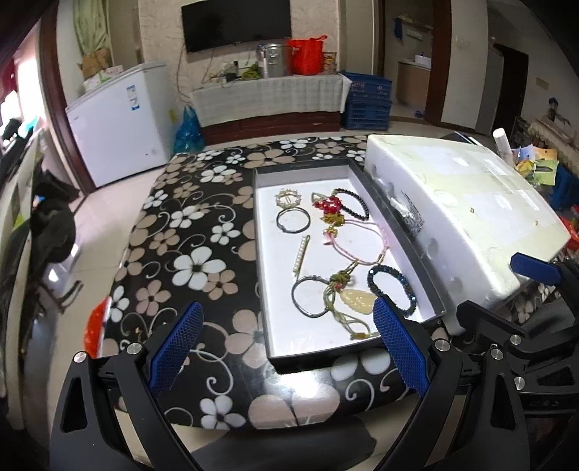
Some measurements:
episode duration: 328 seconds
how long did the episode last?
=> the episode lasted 328 seconds.
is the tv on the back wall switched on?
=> no, the screen is dark
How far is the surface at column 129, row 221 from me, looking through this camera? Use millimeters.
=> Roughly 1056 mm from the viewpoint.
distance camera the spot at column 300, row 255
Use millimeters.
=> Roughly 263 mm from the viewpoint.
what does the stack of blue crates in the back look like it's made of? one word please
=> plastic
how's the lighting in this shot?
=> bright, mostly daylight
